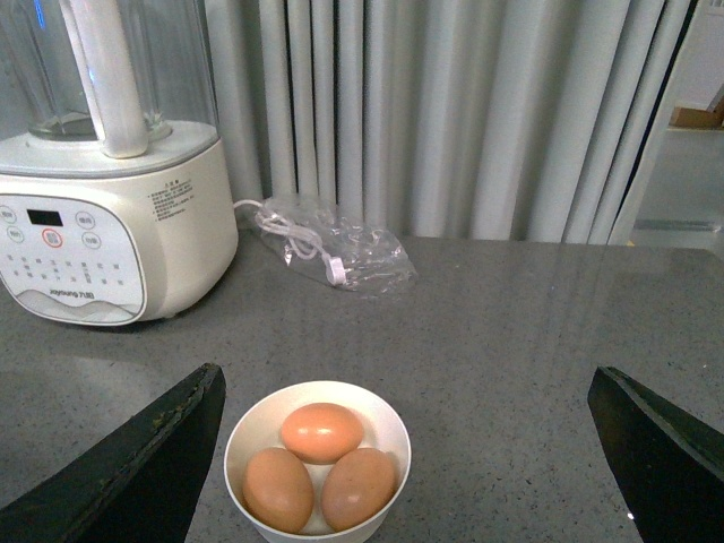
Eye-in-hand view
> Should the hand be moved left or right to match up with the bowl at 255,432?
From what I can see, left.
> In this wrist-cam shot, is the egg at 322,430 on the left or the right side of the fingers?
I'd say left.
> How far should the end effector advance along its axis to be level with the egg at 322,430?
13.7 cm ahead.
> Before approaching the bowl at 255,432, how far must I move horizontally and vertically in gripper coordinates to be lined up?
It's 8.2 cm left and 17.6 cm down.
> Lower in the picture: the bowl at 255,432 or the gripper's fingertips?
The bowl at 255,432 is lower in the picture.
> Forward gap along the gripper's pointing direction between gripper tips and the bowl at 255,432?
Approximately 13.7 cm.
